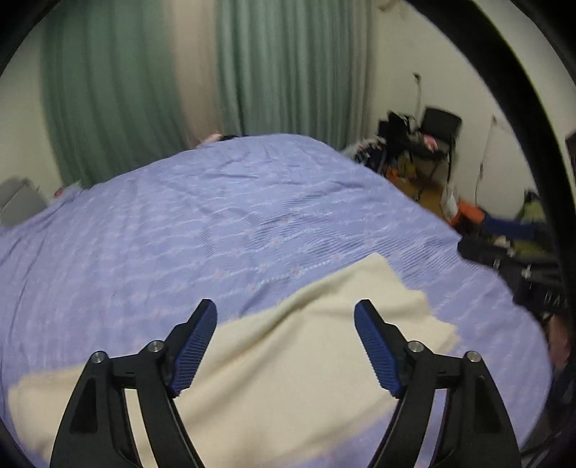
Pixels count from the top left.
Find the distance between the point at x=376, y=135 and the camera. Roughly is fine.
The camera is 1954 mm from the point at x=376, y=135.

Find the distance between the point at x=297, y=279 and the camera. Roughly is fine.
The camera is 397 mm from the point at x=297, y=279.

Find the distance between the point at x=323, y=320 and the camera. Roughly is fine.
The camera is 332 mm from the point at x=323, y=320.

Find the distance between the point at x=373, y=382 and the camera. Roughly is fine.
The camera is 248 mm from the point at x=373, y=382.

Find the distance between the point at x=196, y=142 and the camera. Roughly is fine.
The camera is 1698 mm from the point at x=196, y=142.

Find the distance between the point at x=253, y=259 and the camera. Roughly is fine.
The camera is 435 mm from the point at x=253, y=259.

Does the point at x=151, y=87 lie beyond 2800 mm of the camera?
no

